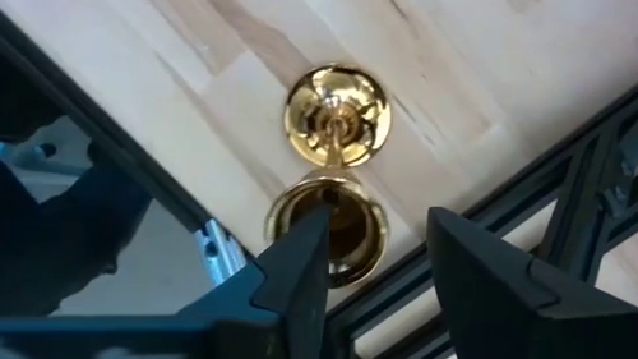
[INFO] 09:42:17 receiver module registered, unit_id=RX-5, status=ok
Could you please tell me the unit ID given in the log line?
RX-5
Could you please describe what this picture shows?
A shiny gold goblet-like object with a round base is on a pale wooden surface with dark rails at its edges, seen past the dark jaws of a gripper.
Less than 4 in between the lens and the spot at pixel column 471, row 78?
Nope
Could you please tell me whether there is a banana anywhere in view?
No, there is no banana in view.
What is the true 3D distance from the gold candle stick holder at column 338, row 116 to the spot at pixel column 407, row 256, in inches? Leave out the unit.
4.4
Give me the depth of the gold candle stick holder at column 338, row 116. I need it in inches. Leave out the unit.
9.8
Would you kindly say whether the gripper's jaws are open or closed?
The gripper's jaws are open.
